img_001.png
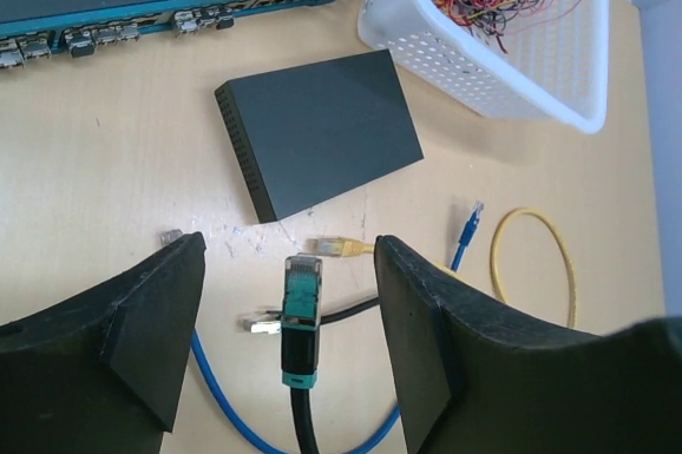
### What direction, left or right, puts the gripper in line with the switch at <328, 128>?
right

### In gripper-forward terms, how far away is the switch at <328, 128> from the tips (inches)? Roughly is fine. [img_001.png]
~7 inches

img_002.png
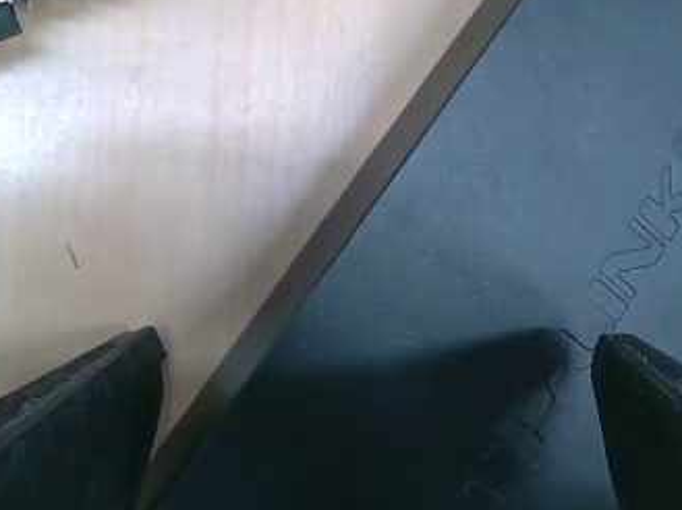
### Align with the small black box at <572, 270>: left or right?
right

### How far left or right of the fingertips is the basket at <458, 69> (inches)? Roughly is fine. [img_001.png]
right 5 inches

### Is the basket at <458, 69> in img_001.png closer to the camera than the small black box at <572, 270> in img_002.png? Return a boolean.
false

